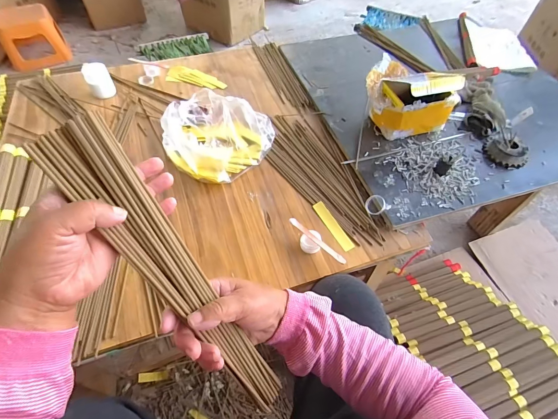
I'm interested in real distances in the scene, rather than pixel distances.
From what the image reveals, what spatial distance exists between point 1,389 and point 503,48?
1.304 m

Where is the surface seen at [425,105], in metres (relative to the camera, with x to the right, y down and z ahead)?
(0.297, -0.210, 0.622)

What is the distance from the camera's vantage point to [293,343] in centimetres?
32.6

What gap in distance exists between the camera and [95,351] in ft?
1.453

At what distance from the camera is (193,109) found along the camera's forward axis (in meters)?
0.709

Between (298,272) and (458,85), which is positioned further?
(458,85)

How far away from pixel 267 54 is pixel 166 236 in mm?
808

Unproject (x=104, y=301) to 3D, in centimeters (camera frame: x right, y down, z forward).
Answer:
(-27.0, 14.2, 48.3)

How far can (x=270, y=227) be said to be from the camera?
0.576 metres

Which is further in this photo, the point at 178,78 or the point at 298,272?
the point at 178,78

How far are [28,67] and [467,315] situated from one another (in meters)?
2.204

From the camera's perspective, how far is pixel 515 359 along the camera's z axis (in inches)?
28.90

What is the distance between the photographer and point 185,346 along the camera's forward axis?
0.273 metres

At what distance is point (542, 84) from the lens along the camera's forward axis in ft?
2.768

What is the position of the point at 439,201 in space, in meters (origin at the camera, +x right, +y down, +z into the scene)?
(0.309, -0.016, 0.589)

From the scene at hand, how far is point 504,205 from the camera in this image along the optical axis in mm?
942

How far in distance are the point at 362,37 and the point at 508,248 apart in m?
0.827

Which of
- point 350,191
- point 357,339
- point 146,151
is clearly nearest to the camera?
point 357,339

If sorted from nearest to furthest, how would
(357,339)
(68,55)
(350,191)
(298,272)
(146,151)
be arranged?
1. (357,339)
2. (298,272)
3. (350,191)
4. (146,151)
5. (68,55)

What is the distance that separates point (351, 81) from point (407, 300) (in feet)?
2.015

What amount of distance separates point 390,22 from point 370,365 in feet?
5.148

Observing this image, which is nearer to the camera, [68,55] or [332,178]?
[332,178]

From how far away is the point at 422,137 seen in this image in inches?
27.49
